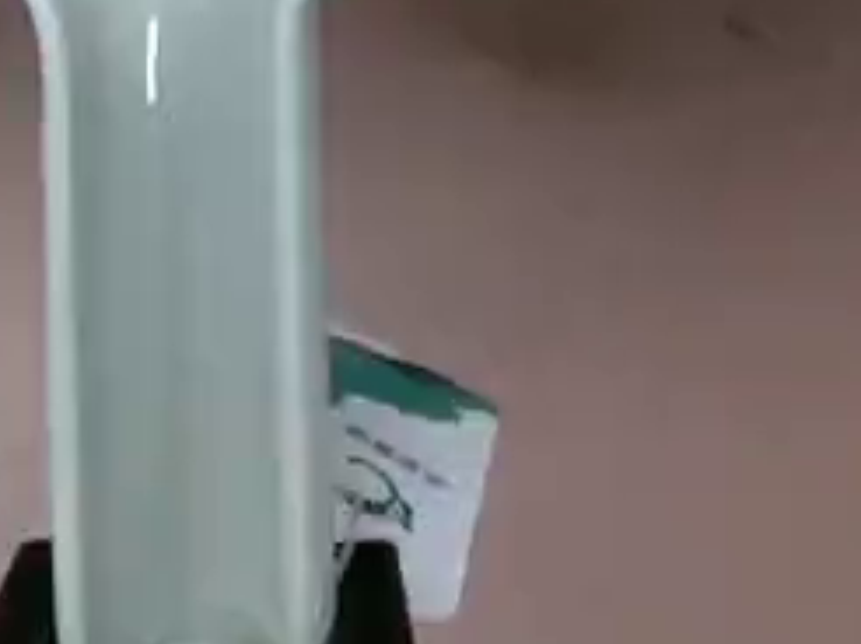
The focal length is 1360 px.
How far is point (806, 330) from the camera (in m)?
0.276
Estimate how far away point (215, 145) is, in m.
0.140
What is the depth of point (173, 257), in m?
0.140
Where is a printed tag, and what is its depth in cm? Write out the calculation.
Location: (414, 428)
Edges: (413, 365), (413, 614)
Size in the image = 614 − 365 = 249 px
Physical size ≈ 4.2 cm
Depth = focal length × physical size / size in the image = 1360 × 4.2 / 249 = 22.9 cm
